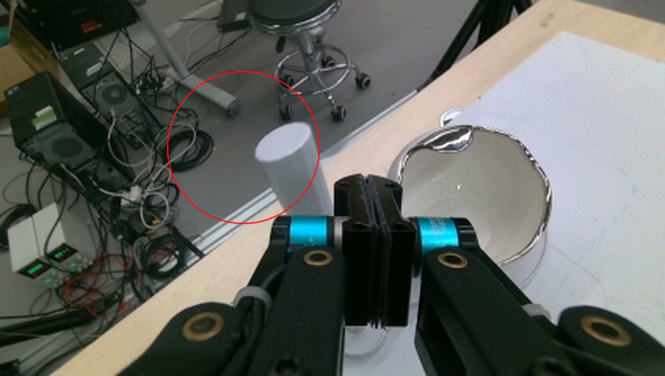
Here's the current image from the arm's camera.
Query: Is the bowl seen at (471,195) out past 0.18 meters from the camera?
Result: yes
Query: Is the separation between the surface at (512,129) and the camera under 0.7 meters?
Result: yes
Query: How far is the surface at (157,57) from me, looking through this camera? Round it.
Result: The camera is 1.9 meters from the surface at (157,57).
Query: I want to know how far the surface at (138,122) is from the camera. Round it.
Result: It's roughly 1.4 meters from the lens.
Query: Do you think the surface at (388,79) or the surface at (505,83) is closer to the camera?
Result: I'd say the surface at (505,83).
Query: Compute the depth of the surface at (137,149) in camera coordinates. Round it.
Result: Approximately 1.5 meters.
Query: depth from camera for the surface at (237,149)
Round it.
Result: I'd estimate 1.4 meters.
